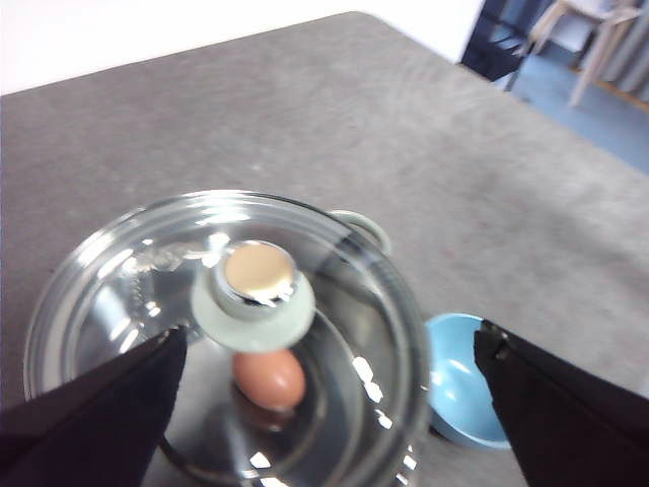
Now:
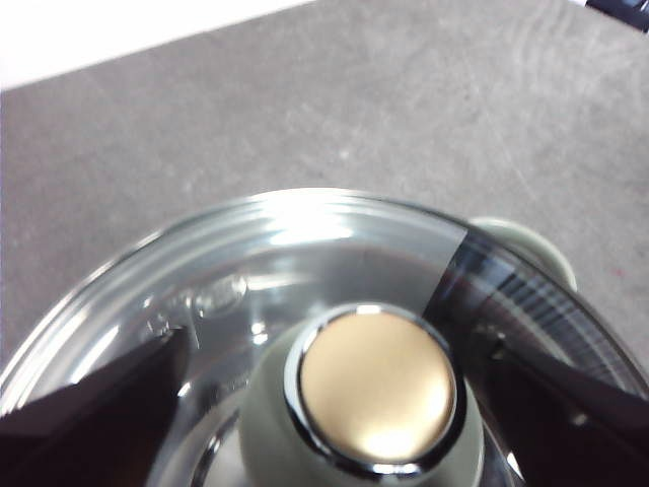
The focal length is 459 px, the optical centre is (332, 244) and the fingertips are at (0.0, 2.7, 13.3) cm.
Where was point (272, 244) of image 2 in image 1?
[205, 222]
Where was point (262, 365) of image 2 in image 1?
[203, 278]
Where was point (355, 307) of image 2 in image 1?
[247, 243]
